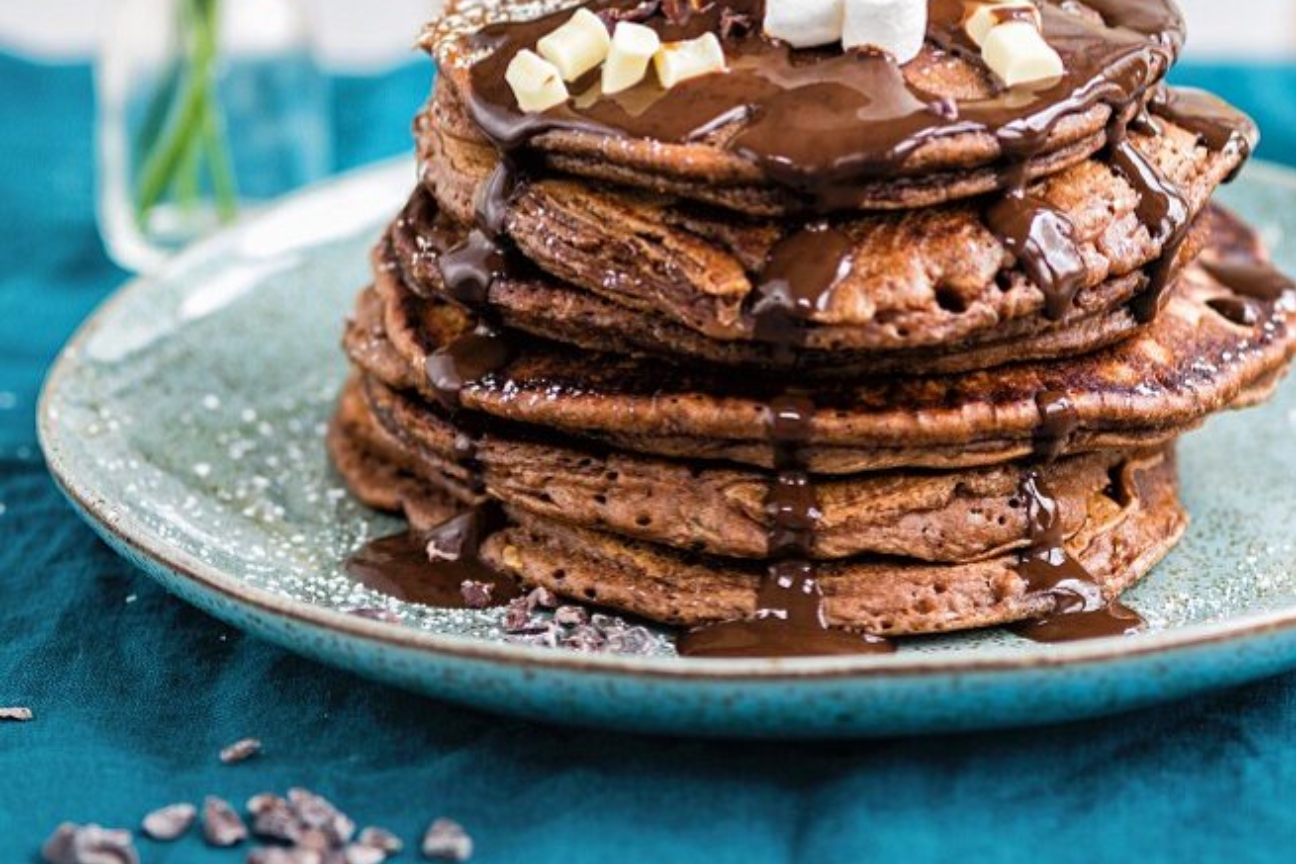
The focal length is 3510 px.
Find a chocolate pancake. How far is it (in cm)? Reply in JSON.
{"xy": [875, 416], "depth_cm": 42.3}
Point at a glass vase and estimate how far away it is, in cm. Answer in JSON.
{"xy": [200, 95], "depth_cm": 57.7}
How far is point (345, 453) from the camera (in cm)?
47.8
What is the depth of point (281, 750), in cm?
41.4
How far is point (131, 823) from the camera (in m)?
0.40
